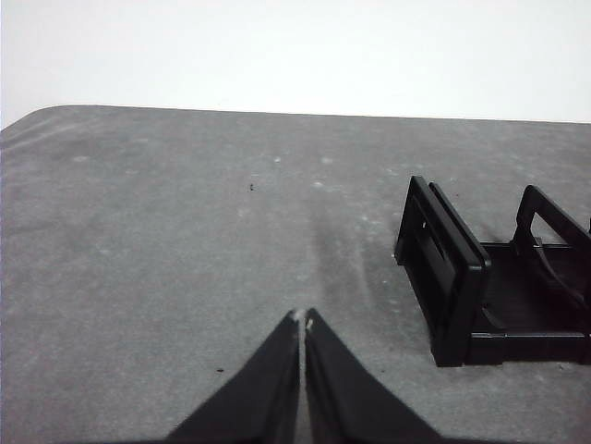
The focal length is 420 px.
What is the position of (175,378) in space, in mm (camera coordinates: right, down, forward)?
(-75, 92, 249)

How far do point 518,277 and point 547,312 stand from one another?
1.47 inches

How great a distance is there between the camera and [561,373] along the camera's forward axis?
0.872ft

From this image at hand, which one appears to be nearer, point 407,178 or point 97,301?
point 97,301

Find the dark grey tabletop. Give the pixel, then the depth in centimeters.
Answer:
(186, 240), 37.2 centimeters

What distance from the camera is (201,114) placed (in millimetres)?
688

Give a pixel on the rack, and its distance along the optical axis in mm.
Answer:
(462, 278), 234 mm

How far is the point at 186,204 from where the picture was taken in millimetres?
428

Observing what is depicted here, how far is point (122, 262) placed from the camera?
34.2cm

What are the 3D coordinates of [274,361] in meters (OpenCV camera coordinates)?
(-0.006, 0.030, 0.092)

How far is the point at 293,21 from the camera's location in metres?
0.65

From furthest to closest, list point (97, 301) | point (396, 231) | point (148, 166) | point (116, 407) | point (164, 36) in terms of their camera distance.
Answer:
1. point (164, 36)
2. point (148, 166)
3. point (396, 231)
4. point (97, 301)
5. point (116, 407)

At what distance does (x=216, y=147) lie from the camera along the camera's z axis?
1.856 ft

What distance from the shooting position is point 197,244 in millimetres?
368

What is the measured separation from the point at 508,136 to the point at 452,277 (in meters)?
0.49

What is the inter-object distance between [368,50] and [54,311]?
57.8cm

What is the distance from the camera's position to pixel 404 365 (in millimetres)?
265

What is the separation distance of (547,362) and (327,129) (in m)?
0.46

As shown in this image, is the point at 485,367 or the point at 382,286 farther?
the point at 382,286
